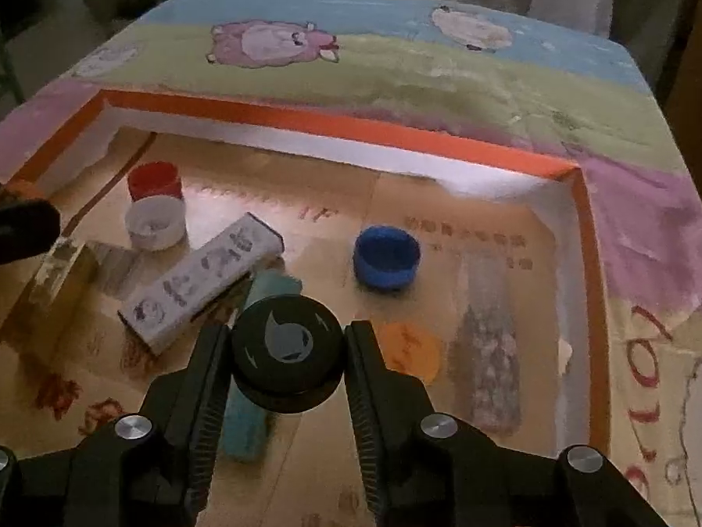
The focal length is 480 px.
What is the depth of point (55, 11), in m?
2.438
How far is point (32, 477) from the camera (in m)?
0.067
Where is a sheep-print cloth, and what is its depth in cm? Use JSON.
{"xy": [466, 70], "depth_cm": 36.4}
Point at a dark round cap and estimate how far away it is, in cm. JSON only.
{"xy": [288, 342], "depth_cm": 11.7}
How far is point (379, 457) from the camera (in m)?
0.074
